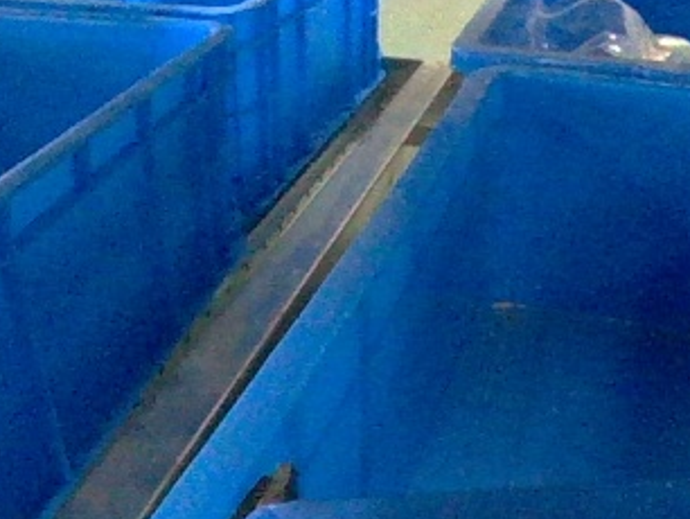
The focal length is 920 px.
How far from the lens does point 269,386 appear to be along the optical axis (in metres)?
0.263

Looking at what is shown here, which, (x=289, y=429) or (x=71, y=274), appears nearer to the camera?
(x=289, y=429)

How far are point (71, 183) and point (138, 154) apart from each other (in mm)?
70

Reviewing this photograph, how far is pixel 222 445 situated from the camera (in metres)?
0.239

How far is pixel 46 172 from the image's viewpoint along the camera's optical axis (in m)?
0.410

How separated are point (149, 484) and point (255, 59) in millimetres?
362

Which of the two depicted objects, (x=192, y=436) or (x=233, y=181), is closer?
(x=192, y=436)

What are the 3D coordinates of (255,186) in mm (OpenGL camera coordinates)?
(-68, 56, -721)

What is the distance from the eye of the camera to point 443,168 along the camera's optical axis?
41.2 cm

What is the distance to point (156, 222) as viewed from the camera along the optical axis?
528 millimetres

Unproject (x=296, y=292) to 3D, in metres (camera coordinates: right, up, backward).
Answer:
(-0.031, -0.022, -0.600)

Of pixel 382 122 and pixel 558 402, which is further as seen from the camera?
pixel 382 122

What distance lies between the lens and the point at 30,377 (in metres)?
0.414

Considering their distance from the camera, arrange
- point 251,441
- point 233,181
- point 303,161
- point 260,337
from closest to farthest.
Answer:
point 251,441 → point 260,337 → point 233,181 → point 303,161

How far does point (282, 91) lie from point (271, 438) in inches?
21.21

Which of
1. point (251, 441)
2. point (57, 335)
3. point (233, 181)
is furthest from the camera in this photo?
point (233, 181)

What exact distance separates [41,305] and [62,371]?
0.040 metres

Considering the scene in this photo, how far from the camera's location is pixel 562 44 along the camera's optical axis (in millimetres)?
754

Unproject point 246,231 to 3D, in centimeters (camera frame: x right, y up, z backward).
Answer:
(-7.2, 2.0, -69.4)

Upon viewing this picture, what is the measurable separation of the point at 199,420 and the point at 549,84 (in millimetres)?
269

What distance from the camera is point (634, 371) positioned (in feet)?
1.721

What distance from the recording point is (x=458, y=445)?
0.479 m

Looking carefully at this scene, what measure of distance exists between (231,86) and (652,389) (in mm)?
354
